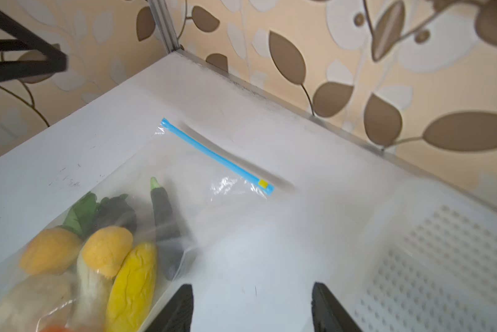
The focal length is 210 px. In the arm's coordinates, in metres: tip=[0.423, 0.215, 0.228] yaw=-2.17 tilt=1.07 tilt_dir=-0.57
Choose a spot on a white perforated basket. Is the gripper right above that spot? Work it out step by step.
White perforated basket: pixel (447, 270)
Going straight down, the gripper lands at: (259, 317)
Error right in the picture ≈ 0.249 m
Error up in the picture ≈ 0.045 m
Picture right, in the arm's axes = (cos(yaw), sin(yaw)) = (cos(-2.17), sin(-2.17)) = (-0.564, -0.826)
Picture up, in the arm's axes = (-sin(yaw), cos(yaw)) = (0.826, -0.564)
Move = error right × picture right + error up × picture up = 0.249 × (-0.564, -0.826) + 0.045 × (0.826, -0.564) = (-0.103, -0.231) m
New position = tip + move = (0.423, 0.215) + (-0.103, -0.231) = (0.320, -0.016) m
Length of the move = √((-0.103)² + (-0.231)²) = 0.253 m
Lined up (within 0.02 m)? 0.253 ≥ 0.02, so no
